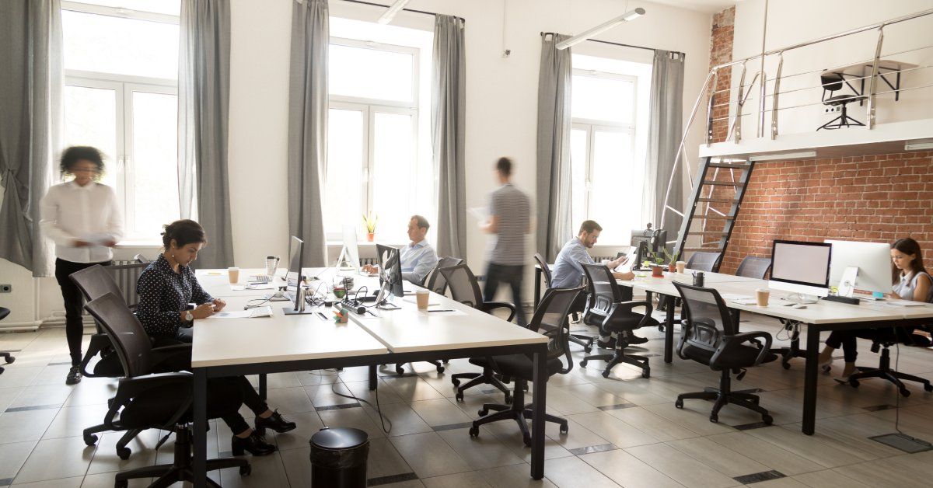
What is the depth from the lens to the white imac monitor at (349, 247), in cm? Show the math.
Opposite edges: (346, 224), (351, 267)
True size across the view ≈ 33.3 cm
Size in pixels = √((351 - 346)² + (267 - 224)²) = 43 px
Focal length ≈ 610 px
Distance = focal length × true size / size in pixels = 610 × 33.3 / 43 = 472.4 cm
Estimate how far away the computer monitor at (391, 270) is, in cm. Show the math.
Opposite edges: (387, 246), (393, 295)
True size across the view ≈ 30.2 cm
Size in pixels = √((393 - 387)² + (295 - 246)²) = 49 px
Distance = focal length × true size / size in pixels = 610 × 30.2 / 49 = 376.0 cm
